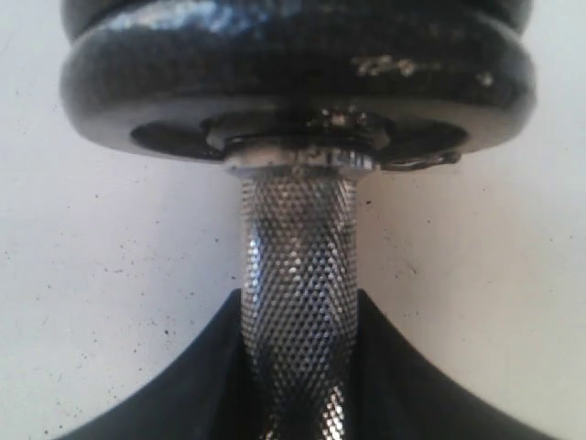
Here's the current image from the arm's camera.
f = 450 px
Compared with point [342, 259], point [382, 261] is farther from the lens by 2.6 in.
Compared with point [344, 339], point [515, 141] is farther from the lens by 2.6 in.
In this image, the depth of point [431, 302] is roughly 5.8 in.
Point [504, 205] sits 5.9 in from the camera.
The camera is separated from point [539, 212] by 5.9 in.
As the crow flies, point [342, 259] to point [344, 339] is 0.6 in.
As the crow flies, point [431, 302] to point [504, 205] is 1.6 in.
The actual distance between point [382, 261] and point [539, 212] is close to 2.1 in.
